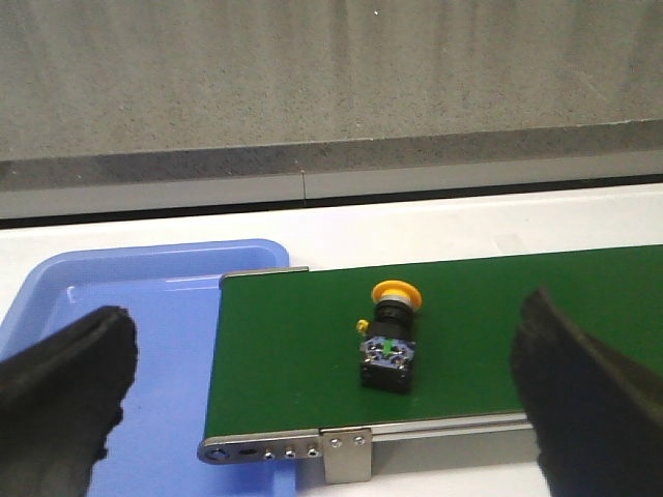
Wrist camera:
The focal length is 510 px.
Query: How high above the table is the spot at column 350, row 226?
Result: Its height is 0.0 centimeters.
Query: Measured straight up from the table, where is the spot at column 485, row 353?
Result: It's 6.9 centimeters up.
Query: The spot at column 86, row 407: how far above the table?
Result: Its height is 31.0 centimeters.
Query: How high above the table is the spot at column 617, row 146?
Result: Its height is 5.8 centimeters.
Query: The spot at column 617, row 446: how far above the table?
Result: Its height is 31.4 centimeters.
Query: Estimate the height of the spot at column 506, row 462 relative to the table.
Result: Its height is 0.0 centimeters.
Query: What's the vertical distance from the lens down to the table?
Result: The camera is at 39.1 centimeters.
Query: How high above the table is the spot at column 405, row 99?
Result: Its height is 8.2 centimeters.
